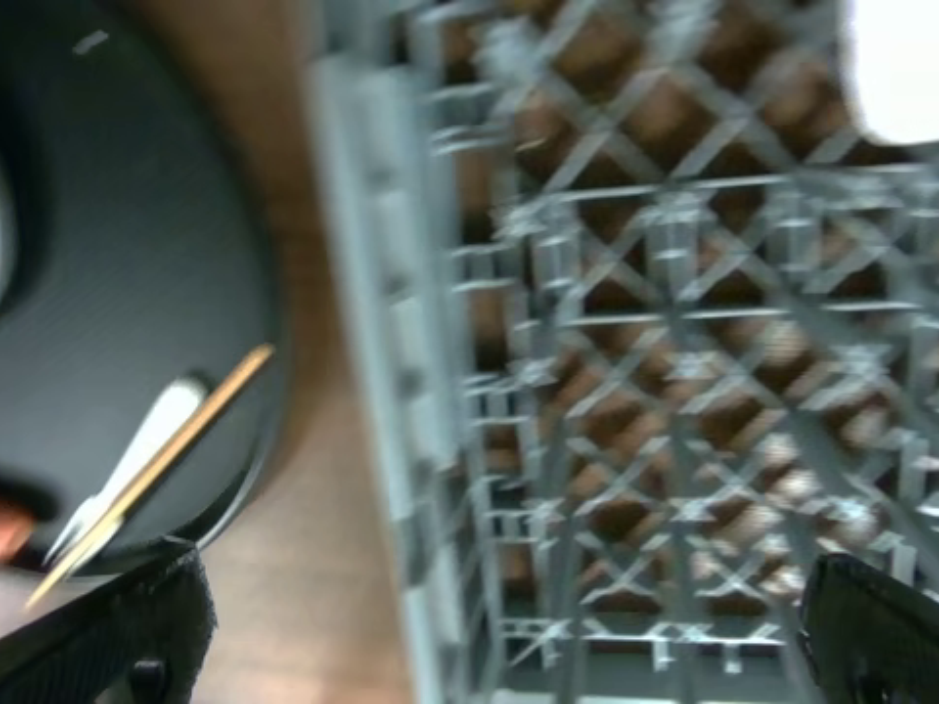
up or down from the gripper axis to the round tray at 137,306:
down
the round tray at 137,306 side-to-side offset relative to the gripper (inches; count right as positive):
-8
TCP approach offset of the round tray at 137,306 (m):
0.25
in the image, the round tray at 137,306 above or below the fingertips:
above
